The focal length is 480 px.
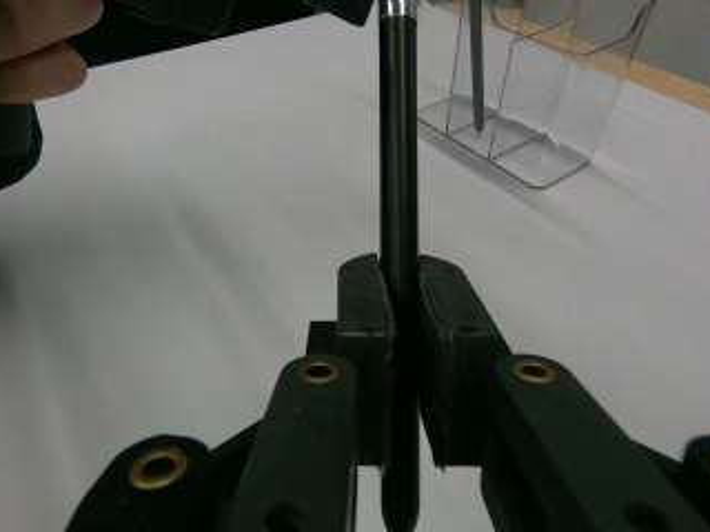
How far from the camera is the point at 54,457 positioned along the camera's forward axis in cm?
18.8

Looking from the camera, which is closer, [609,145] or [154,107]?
[609,145]

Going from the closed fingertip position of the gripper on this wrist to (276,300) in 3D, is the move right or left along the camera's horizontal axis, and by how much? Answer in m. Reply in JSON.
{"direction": "left", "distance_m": 0.049}

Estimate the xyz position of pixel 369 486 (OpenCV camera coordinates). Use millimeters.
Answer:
(6, 86, 186)

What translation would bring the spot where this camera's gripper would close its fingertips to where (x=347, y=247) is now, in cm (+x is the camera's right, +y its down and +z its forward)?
(-1.3, -1.9, 15.9)

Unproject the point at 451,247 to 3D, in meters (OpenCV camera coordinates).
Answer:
(0.054, -0.010, 0.270)

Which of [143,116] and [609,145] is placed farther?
[143,116]

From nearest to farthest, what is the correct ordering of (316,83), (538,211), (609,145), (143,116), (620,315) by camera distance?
1. (620,315)
2. (538,211)
3. (609,145)
4. (143,116)
5. (316,83)

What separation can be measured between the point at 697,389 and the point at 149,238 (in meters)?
0.285

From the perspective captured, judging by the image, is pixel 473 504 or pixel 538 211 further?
pixel 538 211

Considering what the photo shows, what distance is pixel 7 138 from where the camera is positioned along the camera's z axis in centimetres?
18.7

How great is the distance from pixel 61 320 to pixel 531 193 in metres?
0.276

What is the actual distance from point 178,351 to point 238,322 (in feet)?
0.099

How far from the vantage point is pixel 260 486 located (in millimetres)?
49

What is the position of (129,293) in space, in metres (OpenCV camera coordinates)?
(-0.117, 0.015, 0.249)

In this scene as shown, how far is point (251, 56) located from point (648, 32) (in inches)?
51.37

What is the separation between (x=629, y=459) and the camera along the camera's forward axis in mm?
51

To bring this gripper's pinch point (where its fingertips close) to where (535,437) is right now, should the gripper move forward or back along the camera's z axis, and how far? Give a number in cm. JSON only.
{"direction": "back", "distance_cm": 5.7}

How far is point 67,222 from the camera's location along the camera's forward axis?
29.0cm

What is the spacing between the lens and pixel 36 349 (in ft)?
0.737

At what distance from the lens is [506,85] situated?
0.285 m

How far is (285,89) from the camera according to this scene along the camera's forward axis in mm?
410

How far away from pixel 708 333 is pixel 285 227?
22.3 cm

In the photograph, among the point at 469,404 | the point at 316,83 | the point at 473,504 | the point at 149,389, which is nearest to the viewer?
the point at 469,404

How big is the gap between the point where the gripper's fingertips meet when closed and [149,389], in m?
0.145

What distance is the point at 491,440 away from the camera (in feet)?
0.236

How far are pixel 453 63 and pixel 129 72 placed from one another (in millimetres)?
304
